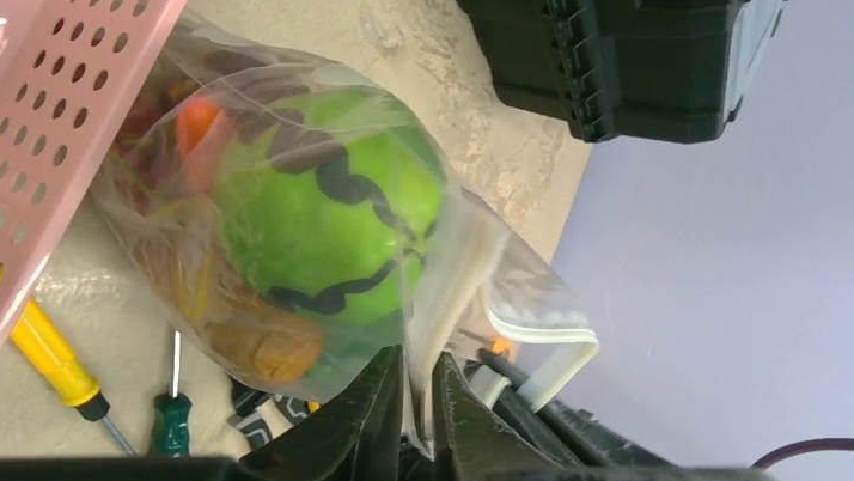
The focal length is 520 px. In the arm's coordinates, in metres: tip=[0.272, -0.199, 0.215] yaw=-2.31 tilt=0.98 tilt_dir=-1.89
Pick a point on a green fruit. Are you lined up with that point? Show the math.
Green fruit: at (329, 182)
Spot straight below the gripper: (361, 329)
Gap right in the picture ≈ 0.006 m, ignoring height (the point only appears left of the landing spot because of the viewpoint)
Gap up in the picture ≈ 0.042 m
Picture right, in the arm's axes = (cos(yaw), sin(yaw)) = (cos(-2.31), sin(-2.31)) = (-0.674, -0.739)
Picture up, in the arm's axes = (-sin(yaw), cos(yaw)) = (0.739, -0.674)
Move = gap right × picture right + gap up × picture up = 0.006 × (-0.674, -0.739) + 0.042 × (0.739, -0.674) = (0.027, -0.033) m
New position = tip + move = (0.272, -0.199) + (0.027, -0.033) = (0.299, -0.232) m
Length of the move = √(0.027² + (-0.033)²) = 0.043 m
Lined up (within 0.02 m)? 0.043 ≥ 0.02, so no
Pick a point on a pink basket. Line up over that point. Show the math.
Pink basket: at (47, 47)
Spot straight below the gripper: (361, 329)
Gap right in the picture ≈ -0.009 m
Gap up in the picture ≈ 0.073 m
Picture right, in the arm's axes = (cos(yaw), sin(yaw)) = (cos(-2.31), sin(-2.31)) = (-0.674, -0.739)
Picture up, in the arm's axes = (-sin(yaw), cos(yaw)) = (0.739, -0.674)
Move = gap right × picture right + gap up × picture up = -0.009 × (-0.674, -0.739) + 0.073 × (0.739, -0.674) = (0.060, -0.043) m
New position = tip + move = (0.272, -0.199) + (0.060, -0.043) = (0.332, -0.242) m
Length of the move = √(0.060² + (-0.043)²) = 0.074 m
Lined up to begin with (within 0.02 m)? 0.074 ≥ 0.02, so no
